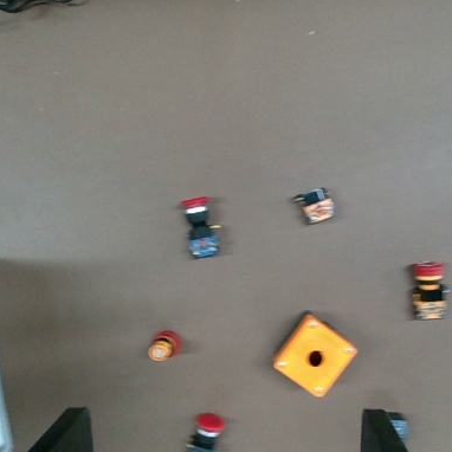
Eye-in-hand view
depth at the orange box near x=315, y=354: 0.590 metres
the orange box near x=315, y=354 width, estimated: 0.080 metres
